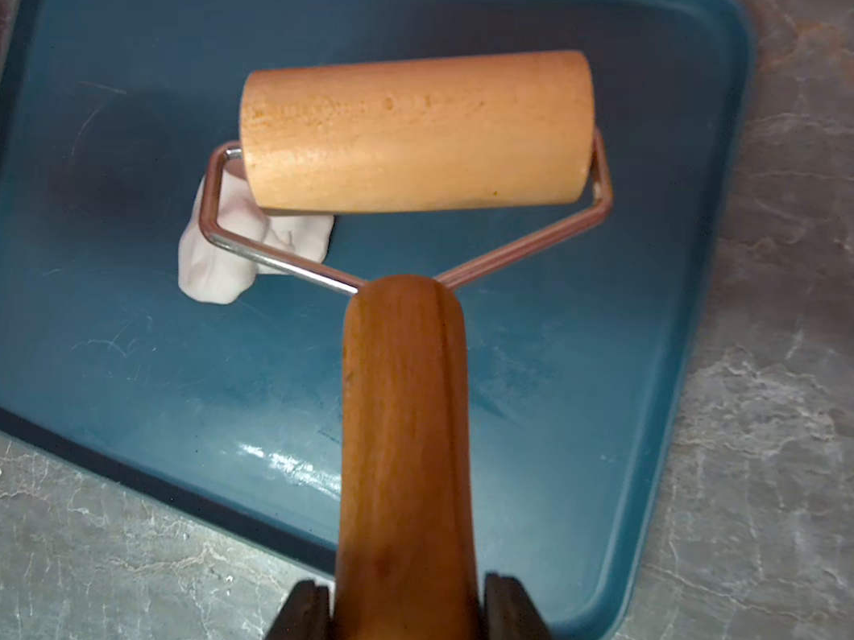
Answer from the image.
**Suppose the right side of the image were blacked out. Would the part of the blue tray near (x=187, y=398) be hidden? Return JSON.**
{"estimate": "no"}

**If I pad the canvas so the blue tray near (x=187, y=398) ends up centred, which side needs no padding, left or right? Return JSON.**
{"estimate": "right"}

